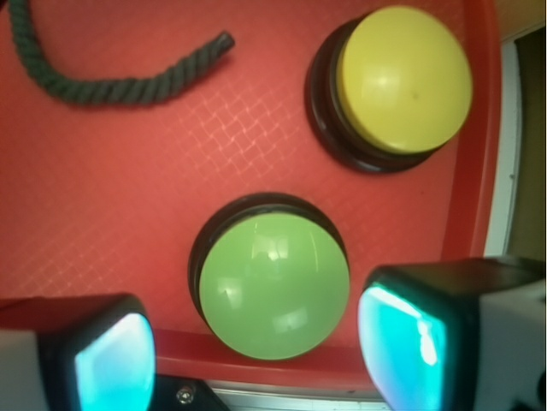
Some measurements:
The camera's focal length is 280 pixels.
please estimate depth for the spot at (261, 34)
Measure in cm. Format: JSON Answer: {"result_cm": 15.4}
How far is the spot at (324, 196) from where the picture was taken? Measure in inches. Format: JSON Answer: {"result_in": 6.4}
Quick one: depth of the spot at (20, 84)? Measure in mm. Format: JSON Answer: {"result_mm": 144}
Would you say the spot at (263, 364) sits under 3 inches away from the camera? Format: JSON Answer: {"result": false}
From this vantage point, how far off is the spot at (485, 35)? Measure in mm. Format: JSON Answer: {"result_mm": 159}
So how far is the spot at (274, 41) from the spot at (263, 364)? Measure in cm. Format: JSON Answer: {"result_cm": 17.9}
